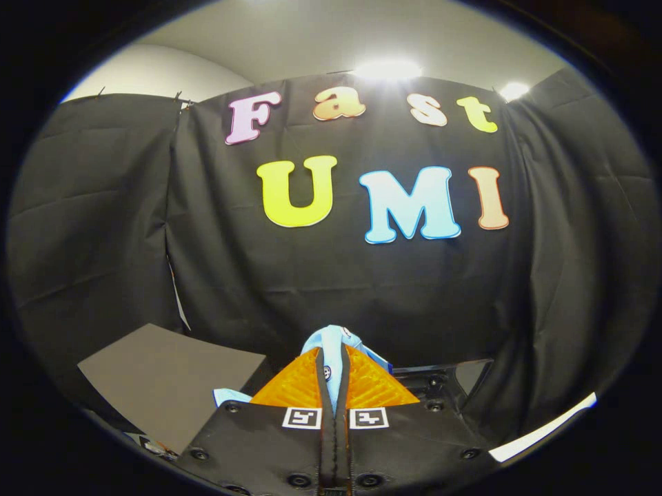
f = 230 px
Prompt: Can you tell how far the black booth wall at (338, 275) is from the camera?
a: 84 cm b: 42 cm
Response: a

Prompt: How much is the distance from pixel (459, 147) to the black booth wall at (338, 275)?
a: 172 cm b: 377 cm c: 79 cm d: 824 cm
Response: c

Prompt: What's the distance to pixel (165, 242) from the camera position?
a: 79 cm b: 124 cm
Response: a

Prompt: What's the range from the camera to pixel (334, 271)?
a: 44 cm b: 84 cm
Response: b

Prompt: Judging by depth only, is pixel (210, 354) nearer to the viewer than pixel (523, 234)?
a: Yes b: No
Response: a

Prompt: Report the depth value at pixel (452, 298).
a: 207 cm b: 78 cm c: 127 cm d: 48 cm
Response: b

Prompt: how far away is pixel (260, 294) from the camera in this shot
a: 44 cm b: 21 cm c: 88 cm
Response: c

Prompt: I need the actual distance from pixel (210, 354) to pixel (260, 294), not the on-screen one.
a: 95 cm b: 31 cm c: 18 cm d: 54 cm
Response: d

